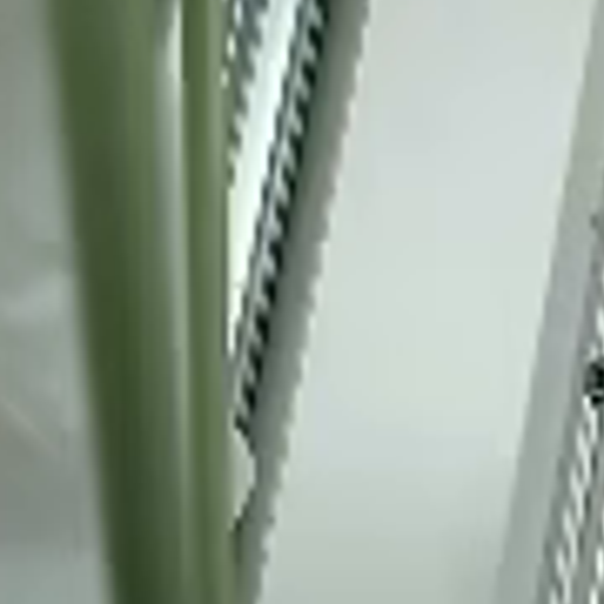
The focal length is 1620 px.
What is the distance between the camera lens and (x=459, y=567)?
358mm

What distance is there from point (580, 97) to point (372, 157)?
6.0 centimetres

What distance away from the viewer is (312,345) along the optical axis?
34.5cm

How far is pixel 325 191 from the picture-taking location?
1.161 ft

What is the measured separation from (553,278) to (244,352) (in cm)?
8.1

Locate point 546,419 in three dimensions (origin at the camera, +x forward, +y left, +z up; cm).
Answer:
(37.4, -5.6, -2.7)

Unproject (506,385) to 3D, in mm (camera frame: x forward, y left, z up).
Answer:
(370, -46, -19)

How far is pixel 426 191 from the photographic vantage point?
0.364 meters

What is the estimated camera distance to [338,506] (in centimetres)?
34.4

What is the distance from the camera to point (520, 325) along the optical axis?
0.373 m

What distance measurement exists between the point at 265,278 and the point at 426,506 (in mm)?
62

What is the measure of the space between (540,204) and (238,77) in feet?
0.262

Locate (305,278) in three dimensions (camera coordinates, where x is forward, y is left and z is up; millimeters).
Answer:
(349, -1, 5)

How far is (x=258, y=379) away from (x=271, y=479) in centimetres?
2.2

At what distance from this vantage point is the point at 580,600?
36.4 centimetres

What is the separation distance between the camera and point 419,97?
1.199 feet

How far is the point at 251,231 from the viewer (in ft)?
1.131
